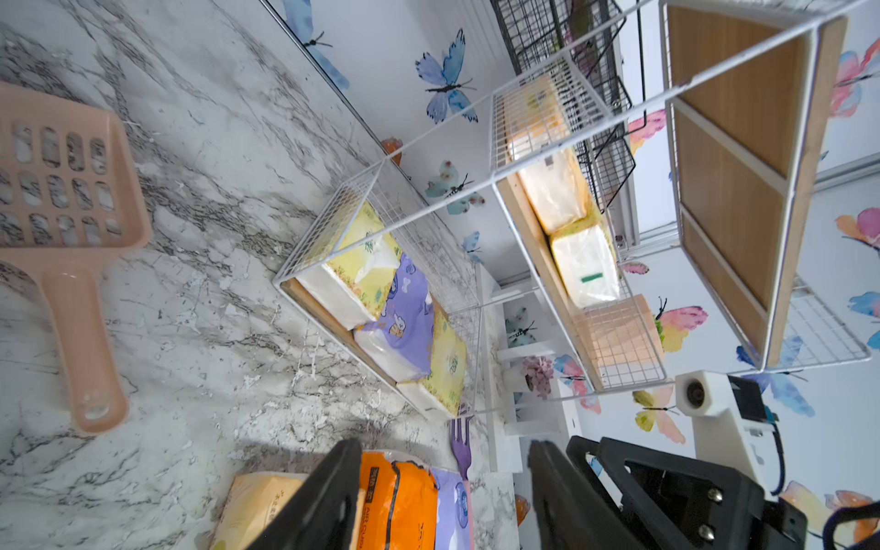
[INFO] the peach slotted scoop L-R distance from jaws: Left 9.4 inches.
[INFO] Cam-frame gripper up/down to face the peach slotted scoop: Up.
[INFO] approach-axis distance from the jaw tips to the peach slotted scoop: 5.7 inches.
